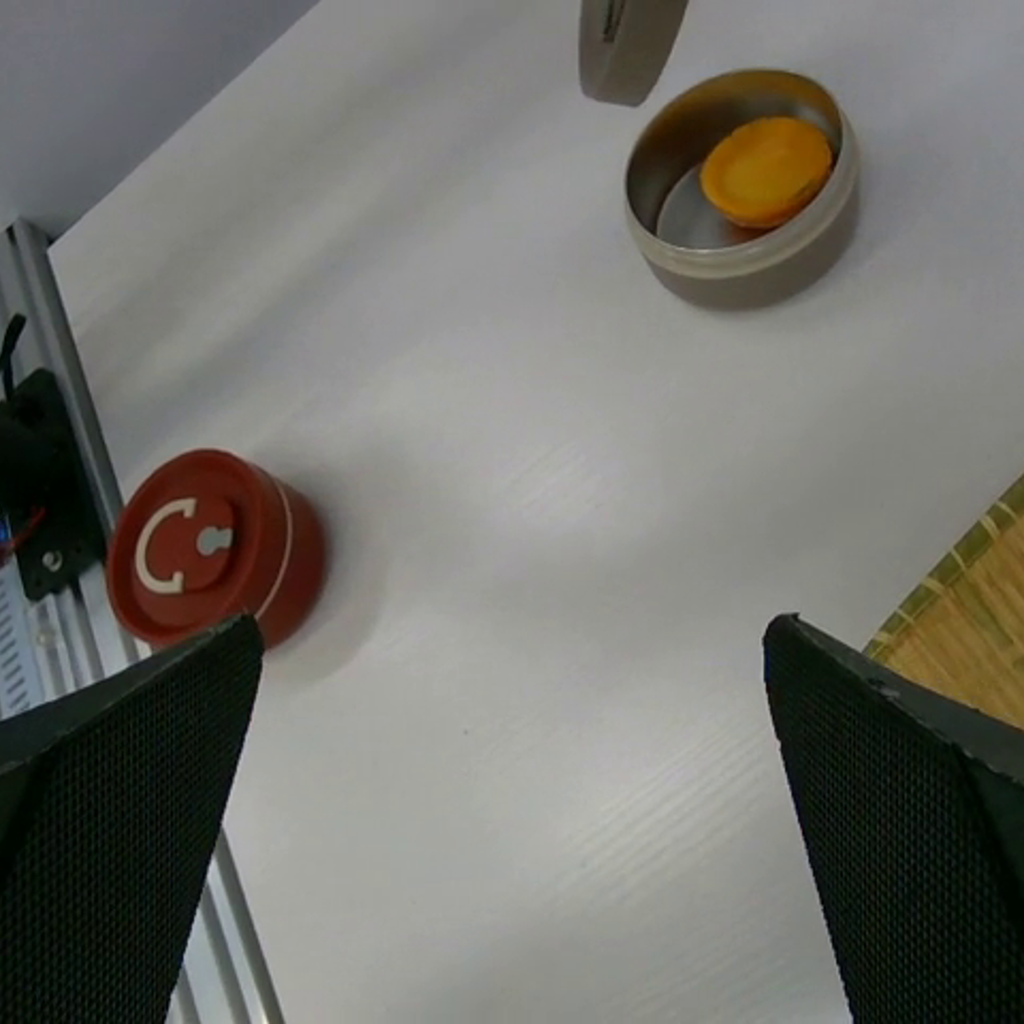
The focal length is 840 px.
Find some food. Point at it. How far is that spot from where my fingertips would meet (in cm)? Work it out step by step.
Where the fingertips would meet: pixel (505, 632), depth ~ 14.9 cm
Food: pixel (762, 176), depth ~ 42.5 cm
Ahead = object depth - fingertip depth = 42.5 - 14.9 = 27.6 cm
Right of the fingertips ~ 12.4 cm
Down from the fingertips ~ -19.6 cm
Total distance = sqrt(ahead**2 + right**2 + down**2) = sqrt(27.6**2 + 12.4**2 + (-19.6)**2) = 36.1 cm
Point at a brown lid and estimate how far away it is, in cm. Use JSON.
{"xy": [628, 37], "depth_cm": 29.7}
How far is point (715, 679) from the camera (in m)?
0.384
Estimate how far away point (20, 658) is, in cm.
57.9
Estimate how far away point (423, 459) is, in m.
0.493
